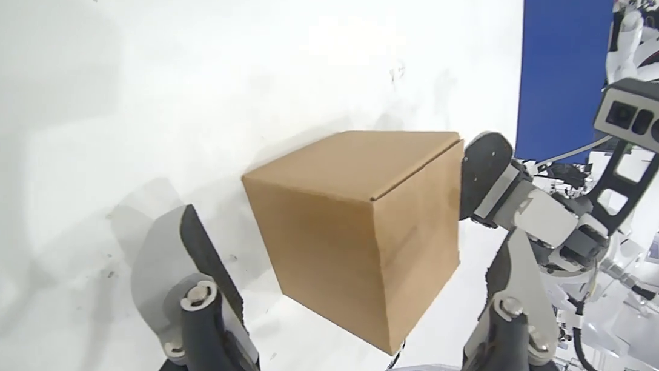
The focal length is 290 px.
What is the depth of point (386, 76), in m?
0.220
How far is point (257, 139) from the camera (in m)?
0.147
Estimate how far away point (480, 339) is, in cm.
7.9
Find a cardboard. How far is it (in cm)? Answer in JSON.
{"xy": [357, 216], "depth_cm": 10.5}
